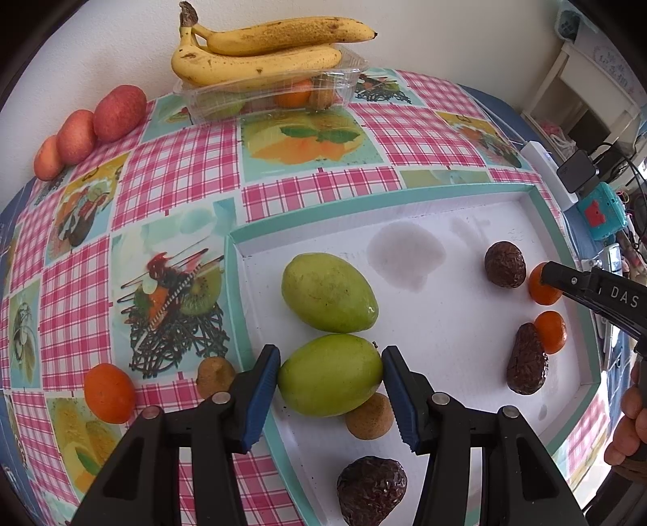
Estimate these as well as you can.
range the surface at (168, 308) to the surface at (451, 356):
19.3cm
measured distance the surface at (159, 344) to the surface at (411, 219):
20.1cm
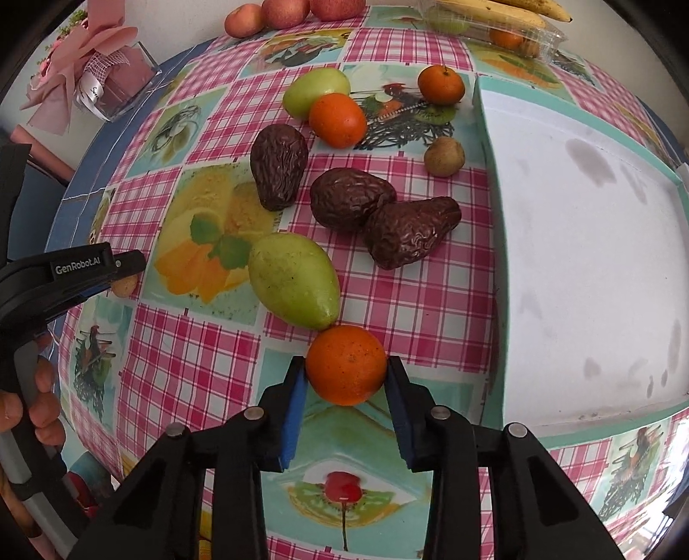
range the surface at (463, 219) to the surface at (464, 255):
2.3cm
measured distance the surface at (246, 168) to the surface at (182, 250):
7.7cm
